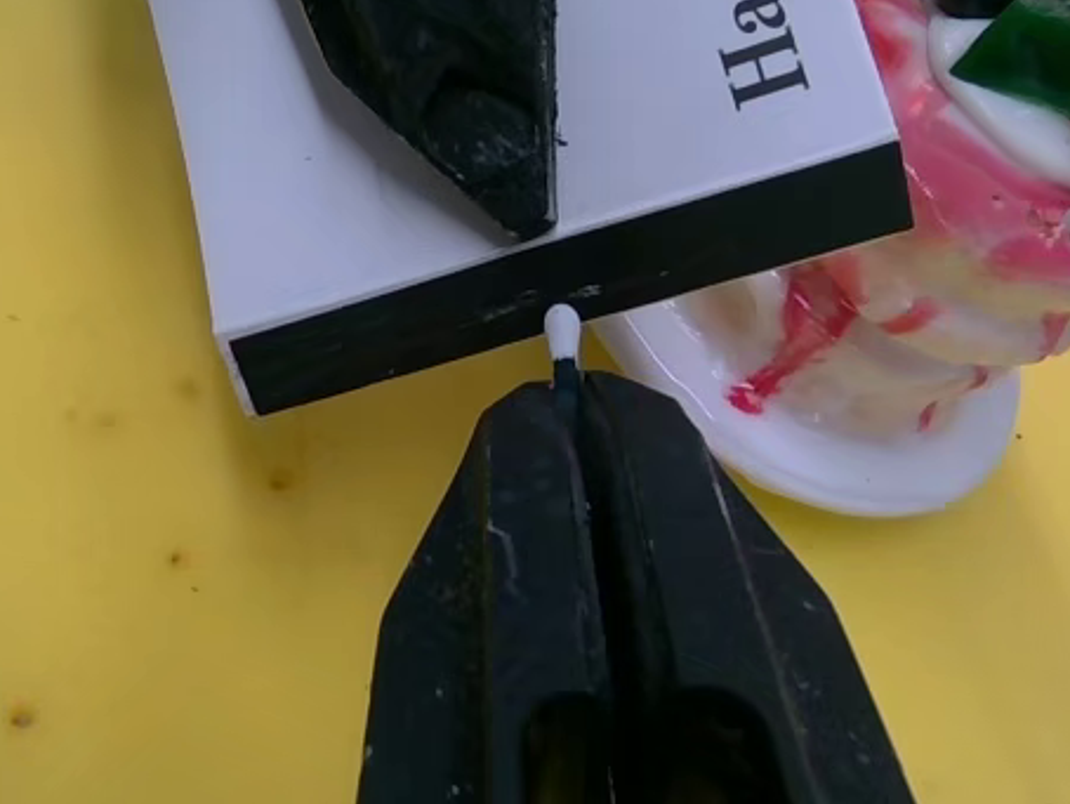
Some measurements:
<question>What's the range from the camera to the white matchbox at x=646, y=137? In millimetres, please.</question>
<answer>Approximately 106 millimetres.</answer>
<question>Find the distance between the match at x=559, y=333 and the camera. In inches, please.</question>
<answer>Approximately 4.3 inches.</answer>
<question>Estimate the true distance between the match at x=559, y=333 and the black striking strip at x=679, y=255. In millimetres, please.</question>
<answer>Approximately 17 millimetres.</answer>
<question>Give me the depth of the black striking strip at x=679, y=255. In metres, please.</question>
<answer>Approximately 0.108 metres.</answer>
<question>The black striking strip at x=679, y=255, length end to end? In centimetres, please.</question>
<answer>Approximately 8.0 centimetres.</answer>
